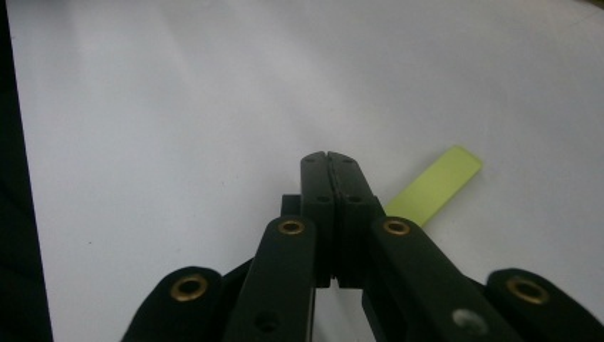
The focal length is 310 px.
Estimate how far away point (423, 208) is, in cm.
10.8
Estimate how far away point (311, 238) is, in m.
0.068
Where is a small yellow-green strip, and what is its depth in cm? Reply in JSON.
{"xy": [416, 204], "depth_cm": 10.4}
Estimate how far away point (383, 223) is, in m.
0.074
